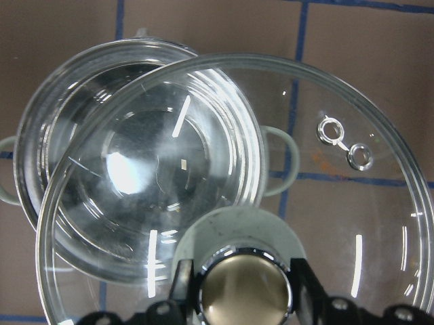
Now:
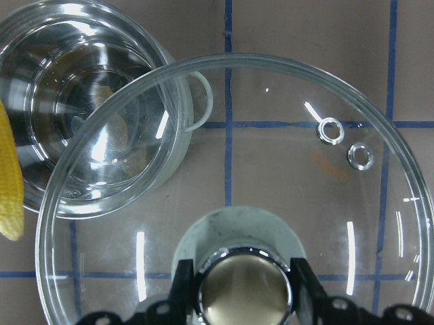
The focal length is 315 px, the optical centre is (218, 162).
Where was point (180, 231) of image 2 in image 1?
hidden
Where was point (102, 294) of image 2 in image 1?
out of view
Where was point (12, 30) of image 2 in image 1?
[82, 69]
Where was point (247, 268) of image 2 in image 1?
moved
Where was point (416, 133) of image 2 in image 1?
out of view
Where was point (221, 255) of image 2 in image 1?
moved
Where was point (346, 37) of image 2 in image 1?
[417, 94]
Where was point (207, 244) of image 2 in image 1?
moved
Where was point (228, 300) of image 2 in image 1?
moved
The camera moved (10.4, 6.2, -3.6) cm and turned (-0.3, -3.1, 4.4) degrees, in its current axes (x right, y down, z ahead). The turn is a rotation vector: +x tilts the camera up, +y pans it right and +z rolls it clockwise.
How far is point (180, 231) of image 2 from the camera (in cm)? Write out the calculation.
In image 1: hidden, so can't triangulate
Depth ≈ 48.7 cm
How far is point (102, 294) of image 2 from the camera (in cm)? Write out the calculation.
In image 1: out of view, so can't triangulate
Depth ≈ 48.6 cm
